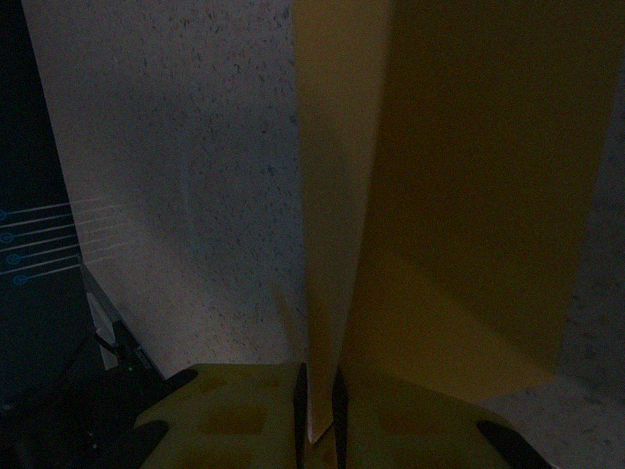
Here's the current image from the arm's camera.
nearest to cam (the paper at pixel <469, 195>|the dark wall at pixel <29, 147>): the paper
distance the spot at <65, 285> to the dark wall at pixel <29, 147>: 23.7 cm
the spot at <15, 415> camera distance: 34.6 cm
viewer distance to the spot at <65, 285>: 65.1 cm
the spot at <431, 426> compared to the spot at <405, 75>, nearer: the spot at <431, 426>
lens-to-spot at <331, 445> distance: 13.5 cm
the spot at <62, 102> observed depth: 44.2 cm
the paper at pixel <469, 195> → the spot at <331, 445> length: 9.9 cm
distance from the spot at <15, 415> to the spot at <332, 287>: 37.1 cm
